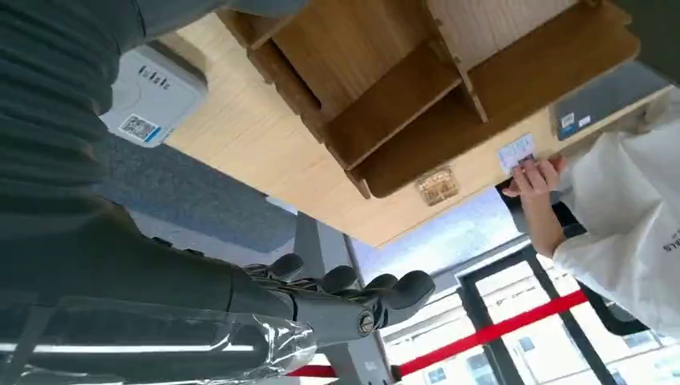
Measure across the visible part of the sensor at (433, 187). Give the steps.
Actual size ≈ 6.0 cm
Endpoints: (420, 194), (454, 177)
Apparent size = √((454 - 420)² + (194 - 177)²) = 38 px
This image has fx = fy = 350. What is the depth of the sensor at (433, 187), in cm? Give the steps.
Distance = focal length × actual size / apparent size = 350 × 6.0 / 38 = 55.3 cm
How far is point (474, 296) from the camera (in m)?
3.221
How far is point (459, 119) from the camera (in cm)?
24.7
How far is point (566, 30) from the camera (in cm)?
23.1
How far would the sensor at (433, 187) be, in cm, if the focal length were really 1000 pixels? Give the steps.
Distance = focal length × actual size / apparent size = 1000 × 6.0 / 38 = 157.9 cm
